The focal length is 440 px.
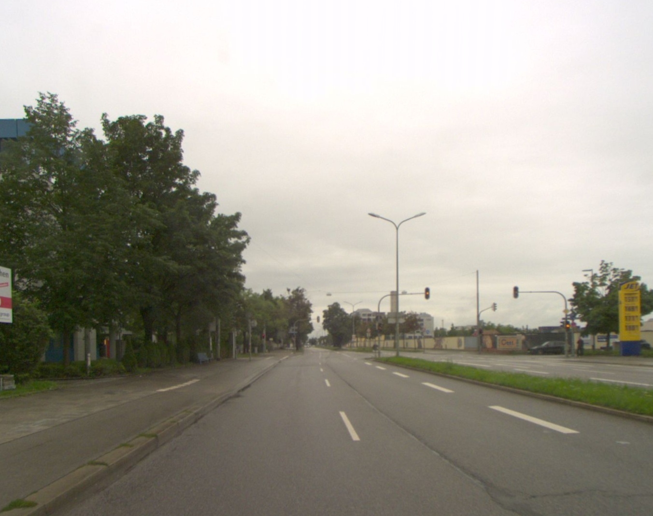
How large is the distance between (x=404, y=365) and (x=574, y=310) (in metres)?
23.5

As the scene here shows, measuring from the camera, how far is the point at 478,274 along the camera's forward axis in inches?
2498

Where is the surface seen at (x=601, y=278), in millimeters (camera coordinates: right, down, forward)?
(24218, 2046, 40750)

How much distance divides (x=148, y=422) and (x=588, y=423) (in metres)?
8.66

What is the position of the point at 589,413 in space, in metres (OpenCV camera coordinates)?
(5.24, 3.10, 8.60)

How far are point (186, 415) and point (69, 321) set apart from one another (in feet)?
32.7

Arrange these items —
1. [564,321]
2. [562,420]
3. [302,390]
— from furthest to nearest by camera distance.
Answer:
[564,321], [302,390], [562,420]

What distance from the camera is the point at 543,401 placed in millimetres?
10461

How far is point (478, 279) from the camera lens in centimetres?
6334

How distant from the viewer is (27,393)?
1122 cm

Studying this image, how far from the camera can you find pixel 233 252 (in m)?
25.3

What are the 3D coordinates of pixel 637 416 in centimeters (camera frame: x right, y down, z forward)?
(547, 279, 765)

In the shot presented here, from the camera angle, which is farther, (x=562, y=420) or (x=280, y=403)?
(x=280, y=403)

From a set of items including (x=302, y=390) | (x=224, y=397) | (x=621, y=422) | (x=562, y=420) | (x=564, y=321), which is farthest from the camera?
(x=564, y=321)

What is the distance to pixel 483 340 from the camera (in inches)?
2394

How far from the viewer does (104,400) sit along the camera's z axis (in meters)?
11.2

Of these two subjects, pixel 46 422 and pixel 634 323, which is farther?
pixel 634 323

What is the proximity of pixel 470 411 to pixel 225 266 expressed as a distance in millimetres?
15360

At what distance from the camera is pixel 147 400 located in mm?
11484

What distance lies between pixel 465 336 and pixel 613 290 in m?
28.7

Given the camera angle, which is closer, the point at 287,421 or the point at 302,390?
the point at 287,421

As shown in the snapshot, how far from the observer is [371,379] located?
19.4 m

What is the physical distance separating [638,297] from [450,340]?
4022 cm
